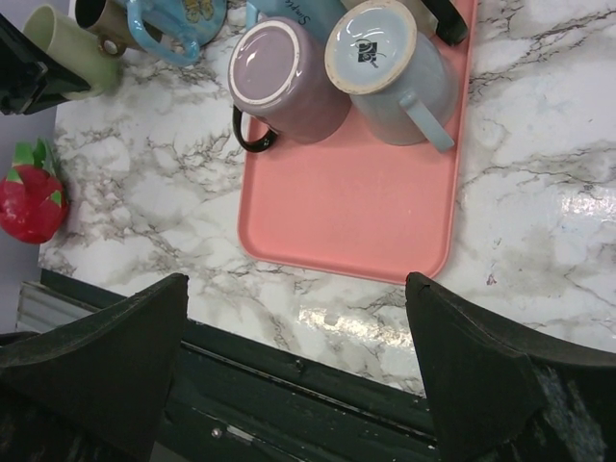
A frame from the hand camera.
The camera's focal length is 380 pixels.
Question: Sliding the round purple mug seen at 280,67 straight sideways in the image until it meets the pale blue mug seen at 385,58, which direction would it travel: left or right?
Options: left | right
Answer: right

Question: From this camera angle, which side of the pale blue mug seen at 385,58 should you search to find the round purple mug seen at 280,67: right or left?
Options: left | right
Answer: left

